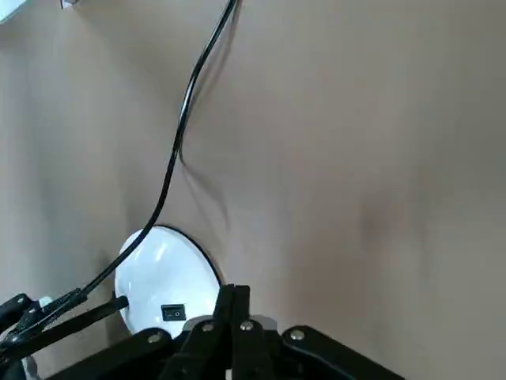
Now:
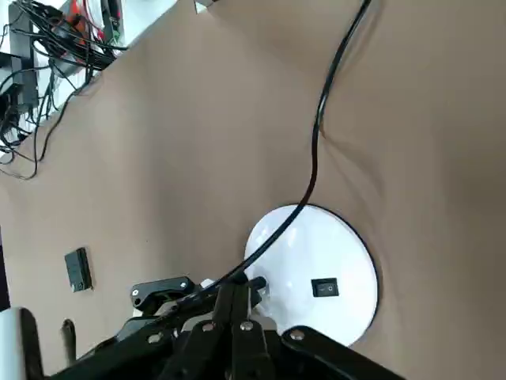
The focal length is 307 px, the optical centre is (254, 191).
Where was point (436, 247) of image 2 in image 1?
[266, 277]
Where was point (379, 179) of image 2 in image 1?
[222, 209]
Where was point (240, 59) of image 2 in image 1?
[105, 68]
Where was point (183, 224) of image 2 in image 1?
[58, 234]
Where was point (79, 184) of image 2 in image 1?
out of view
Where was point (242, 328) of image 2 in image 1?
on the gripper
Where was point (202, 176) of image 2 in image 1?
[74, 186]
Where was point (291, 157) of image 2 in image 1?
[151, 177]
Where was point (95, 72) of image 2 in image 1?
out of view
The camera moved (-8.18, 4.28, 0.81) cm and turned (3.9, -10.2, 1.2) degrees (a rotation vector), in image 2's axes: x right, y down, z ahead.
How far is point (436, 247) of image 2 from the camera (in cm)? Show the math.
In image 1: (266, 277)
Lens distortion: small
With the camera's turn undone = (266, 277) rotated by (-3.9, 10.2, -1.2) degrees = (325, 302)
Parallax in x = 325 − 436 = -111 px
Pixels from centre = 325 − 254 = 71 px
Depth = (focal length × move right − pixels from centre × move ahead) ÷ parallax = (307 × (-8.18) − 71 × 0.81) ÷ (-111) = (-2511.26 − 57.51) ÷ (-111) = -2568.77 ÷ (-111) = 23.1 cm
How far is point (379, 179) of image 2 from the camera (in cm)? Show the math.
In image 1: (222, 209)
Lens distortion: small
With the camera's turn undone = (222, 209) rotated by (-3.9, 10.2, -1.2) degrees = (277, 230)
Parallax in x = 277 − 379 = -102 px
Pixels from centre = 277 − 254 = 23 px
Depth = (focal length × move right − pixels from centre × move ahead) ÷ parallax = (307 × (-8.18) − 23 × 0.81) ÷ (-102) = (-2511.26 − 18.63) ÷ (-102) = -2529.89 ÷ (-102) = 24.8 cm
